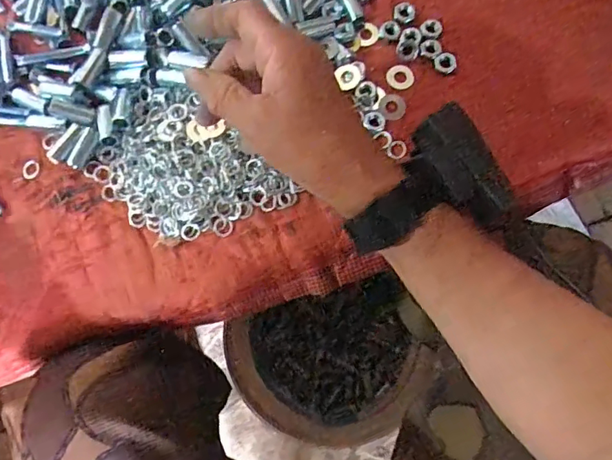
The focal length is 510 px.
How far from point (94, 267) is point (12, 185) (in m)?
0.100

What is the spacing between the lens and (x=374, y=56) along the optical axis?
415 mm

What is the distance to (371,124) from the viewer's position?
401 mm

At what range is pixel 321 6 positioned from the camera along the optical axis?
0.424 meters

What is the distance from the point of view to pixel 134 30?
414mm

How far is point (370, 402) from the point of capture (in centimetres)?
69.6

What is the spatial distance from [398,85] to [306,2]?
104 millimetres

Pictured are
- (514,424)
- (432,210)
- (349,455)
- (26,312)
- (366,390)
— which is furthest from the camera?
(349,455)

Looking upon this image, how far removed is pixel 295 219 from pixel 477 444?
219 millimetres

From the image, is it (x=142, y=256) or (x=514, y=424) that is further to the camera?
(x=142, y=256)

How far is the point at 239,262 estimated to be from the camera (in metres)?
0.387

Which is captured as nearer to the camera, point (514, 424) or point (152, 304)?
point (514, 424)

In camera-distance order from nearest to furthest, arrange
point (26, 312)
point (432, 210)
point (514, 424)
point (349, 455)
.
point (432, 210)
point (514, 424)
point (26, 312)
point (349, 455)

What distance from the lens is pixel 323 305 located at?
2.370 ft

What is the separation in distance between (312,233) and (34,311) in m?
0.216

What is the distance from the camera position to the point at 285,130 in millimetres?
275

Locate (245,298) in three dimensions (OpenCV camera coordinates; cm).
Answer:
(-4.8, 5.4, 40.3)

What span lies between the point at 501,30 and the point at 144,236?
323mm

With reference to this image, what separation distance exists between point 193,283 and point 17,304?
0.133 m

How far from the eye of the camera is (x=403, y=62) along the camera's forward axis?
1.344ft

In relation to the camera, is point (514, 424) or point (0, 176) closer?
point (514, 424)

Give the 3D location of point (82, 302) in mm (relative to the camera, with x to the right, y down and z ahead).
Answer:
(-167, 54, 384)

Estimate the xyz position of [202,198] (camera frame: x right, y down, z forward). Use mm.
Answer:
(-79, -24, 391)
